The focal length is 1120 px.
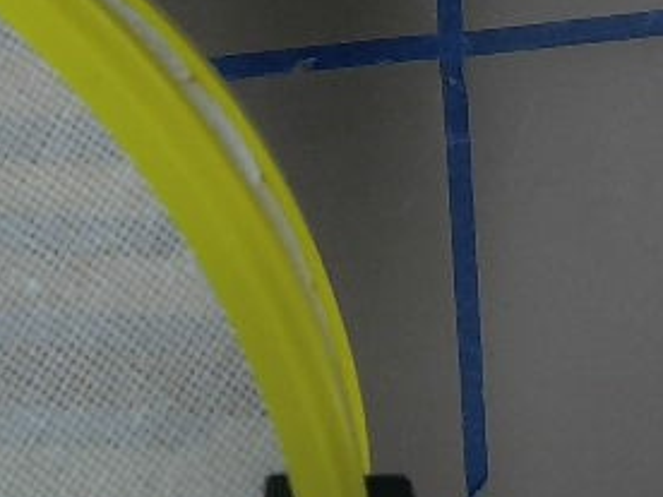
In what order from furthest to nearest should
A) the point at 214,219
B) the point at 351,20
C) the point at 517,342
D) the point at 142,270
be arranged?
the point at 517,342 → the point at 351,20 → the point at 142,270 → the point at 214,219

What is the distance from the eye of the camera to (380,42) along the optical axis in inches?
17.31

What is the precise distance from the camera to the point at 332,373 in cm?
12.6

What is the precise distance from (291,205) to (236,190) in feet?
0.087

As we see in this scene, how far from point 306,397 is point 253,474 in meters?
0.049

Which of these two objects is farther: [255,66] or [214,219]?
[255,66]

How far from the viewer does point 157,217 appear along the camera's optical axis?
0.529 feet

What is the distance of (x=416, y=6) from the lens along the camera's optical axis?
43.7 centimetres

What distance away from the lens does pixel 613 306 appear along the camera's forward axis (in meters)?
0.481

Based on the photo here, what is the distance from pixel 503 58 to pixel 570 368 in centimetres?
13.6

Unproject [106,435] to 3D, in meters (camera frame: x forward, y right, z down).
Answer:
(0.176, -0.035, 0.029)

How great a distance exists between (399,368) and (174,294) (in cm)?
32.0

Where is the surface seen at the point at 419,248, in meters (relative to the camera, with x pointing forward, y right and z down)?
(0.465, 0.036, 0.000)

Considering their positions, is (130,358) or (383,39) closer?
(130,358)

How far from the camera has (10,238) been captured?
0.554 ft

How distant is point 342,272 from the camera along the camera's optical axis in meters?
0.463

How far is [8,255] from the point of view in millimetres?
170

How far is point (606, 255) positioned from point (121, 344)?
1.109 feet

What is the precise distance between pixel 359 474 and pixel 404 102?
331 millimetres

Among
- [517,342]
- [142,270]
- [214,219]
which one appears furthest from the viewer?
[517,342]

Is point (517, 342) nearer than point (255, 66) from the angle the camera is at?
No

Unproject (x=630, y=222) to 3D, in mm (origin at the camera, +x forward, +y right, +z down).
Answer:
(472, 123, -11)

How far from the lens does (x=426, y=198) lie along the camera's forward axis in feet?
1.507
